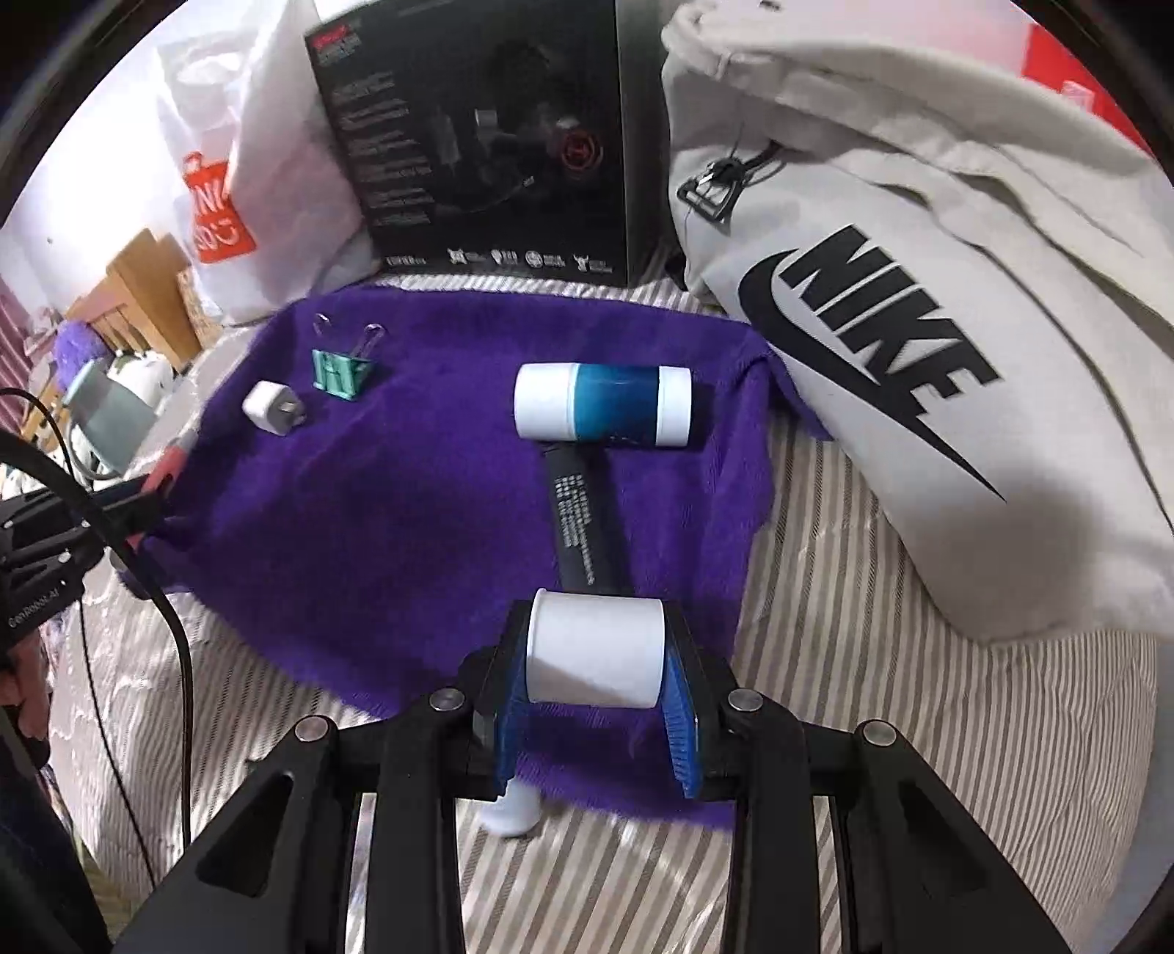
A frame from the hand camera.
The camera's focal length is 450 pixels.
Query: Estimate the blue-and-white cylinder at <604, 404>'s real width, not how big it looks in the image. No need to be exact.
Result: Approx. 0.03 metres
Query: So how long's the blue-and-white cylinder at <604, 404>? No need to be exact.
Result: Approx. 0.08 metres
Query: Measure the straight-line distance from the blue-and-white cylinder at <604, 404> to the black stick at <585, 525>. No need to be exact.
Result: Approx. 0.05 metres
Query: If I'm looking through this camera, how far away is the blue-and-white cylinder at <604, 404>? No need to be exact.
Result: Approx. 0.19 metres
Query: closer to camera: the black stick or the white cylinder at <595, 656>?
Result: The white cylinder
